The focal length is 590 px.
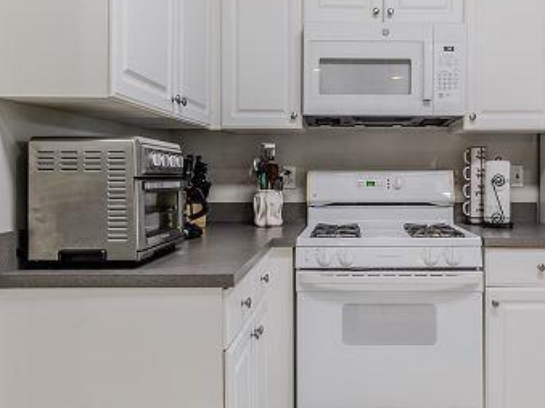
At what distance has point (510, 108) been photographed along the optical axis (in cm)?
252

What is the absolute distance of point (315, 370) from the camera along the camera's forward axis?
90.2 inches

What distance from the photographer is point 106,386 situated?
5.13 feet

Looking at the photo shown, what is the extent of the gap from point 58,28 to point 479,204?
77.8 inches

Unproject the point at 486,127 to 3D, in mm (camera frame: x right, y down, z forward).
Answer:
(965, -345, 2550)

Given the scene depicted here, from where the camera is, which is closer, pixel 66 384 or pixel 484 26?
pixel 66 384

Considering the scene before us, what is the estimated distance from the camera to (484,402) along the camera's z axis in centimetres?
226

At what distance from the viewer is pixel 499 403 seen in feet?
7.38

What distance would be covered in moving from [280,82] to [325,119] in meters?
0.26

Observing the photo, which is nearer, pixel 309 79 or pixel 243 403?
pixel 243 403

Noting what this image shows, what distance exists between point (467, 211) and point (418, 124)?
49 cm

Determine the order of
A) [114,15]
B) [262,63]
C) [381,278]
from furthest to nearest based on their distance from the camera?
[262,63] → [381,278] → [114,15]

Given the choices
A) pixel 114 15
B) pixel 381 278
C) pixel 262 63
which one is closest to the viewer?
pixel 114 15

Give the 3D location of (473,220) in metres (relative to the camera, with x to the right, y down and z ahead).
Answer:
(0.97, 0.08, 2.76)

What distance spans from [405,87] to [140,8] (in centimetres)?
119

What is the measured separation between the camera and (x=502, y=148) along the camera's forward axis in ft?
9.39

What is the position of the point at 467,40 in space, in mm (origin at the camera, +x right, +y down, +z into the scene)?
(858, -721, 2497)

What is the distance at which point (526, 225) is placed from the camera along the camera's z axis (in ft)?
8.87

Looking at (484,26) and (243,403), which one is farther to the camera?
(484,26)

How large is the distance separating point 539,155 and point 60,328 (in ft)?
7.63

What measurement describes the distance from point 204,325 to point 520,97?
1.79 metres

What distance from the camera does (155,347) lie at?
5.08ft

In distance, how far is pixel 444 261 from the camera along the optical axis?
86.8 inches
